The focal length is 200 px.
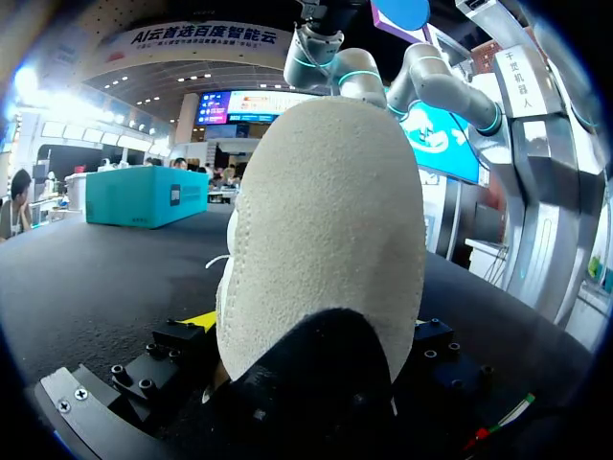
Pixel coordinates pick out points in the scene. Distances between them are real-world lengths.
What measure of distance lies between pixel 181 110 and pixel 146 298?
299.57 inches

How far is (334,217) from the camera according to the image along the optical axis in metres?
0.052

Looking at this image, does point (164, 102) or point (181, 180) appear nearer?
point (181, 180)

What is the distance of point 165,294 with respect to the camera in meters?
0.151

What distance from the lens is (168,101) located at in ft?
15.000

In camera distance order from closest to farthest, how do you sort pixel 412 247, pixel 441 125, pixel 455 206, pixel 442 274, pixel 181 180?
pixel 412 247
pixel 442 274
pixel 181 180
pixel 441 125
pixel 455 206

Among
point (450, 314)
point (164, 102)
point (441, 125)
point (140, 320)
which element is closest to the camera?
point (140, 320)

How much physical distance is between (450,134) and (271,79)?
5.908m

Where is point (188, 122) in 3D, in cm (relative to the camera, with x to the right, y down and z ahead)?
(-397.3, -383.9, 529.6)

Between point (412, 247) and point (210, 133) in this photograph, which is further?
point (210, 133)

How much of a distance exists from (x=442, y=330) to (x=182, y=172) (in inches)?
23.60

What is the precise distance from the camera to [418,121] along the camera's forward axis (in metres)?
1.297

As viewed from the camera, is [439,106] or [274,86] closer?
[439,106]

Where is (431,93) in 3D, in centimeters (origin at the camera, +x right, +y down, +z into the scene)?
(29.0, -32.3, 31.0)

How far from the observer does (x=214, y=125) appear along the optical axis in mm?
5675

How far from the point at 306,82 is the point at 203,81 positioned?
705.8cm

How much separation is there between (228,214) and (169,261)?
46.1 cm

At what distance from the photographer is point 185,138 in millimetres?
5393

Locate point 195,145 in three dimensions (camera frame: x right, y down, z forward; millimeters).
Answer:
(-3524, -2900, 5424)

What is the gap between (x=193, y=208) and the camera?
1.889 ft

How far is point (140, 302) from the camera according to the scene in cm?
12.8

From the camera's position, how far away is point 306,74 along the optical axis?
13.31 inches

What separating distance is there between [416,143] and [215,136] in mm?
6474
